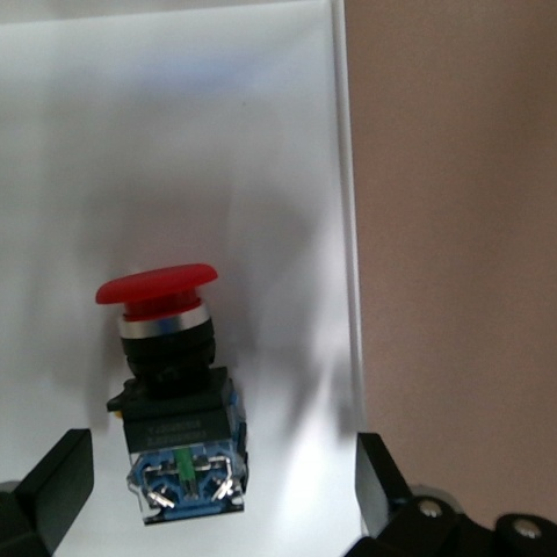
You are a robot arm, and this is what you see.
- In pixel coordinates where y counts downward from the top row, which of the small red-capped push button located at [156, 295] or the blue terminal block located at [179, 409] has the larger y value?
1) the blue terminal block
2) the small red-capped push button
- 1
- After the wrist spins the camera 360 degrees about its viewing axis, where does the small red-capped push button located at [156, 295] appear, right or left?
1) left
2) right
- 1
